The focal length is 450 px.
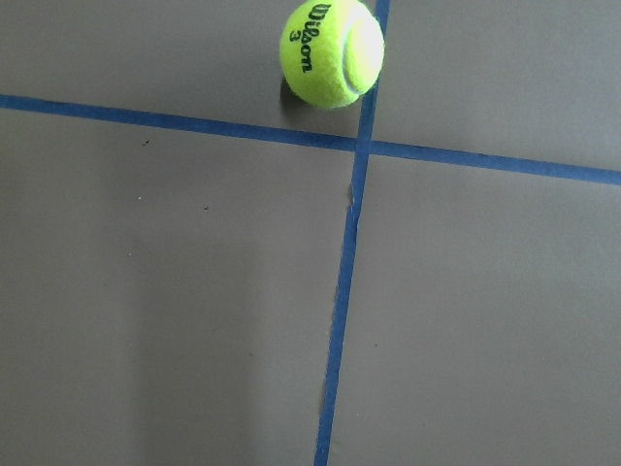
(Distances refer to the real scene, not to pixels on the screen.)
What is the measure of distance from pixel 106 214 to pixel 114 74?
103 millimetres

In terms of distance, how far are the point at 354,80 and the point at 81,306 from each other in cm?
25.8

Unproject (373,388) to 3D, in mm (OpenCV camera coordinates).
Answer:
(47, 120, 343)

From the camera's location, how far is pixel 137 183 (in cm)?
33.3

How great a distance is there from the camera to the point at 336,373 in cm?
34.2

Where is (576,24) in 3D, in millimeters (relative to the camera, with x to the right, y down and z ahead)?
(192, -150, 323)

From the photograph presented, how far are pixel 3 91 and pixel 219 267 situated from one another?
0.673ft

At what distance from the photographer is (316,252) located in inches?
13.22

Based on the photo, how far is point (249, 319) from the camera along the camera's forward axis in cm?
34.0

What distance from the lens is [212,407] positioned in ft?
1.13

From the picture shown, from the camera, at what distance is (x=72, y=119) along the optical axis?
330 mm

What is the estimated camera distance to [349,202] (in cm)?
33.3

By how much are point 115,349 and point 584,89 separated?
399mm

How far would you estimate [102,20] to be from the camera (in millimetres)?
326

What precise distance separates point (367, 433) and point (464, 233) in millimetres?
170

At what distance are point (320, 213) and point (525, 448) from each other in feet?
0.79

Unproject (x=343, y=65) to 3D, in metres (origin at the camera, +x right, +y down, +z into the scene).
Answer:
(0.018, -0.098, 0.265)

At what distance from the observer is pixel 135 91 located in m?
0.33
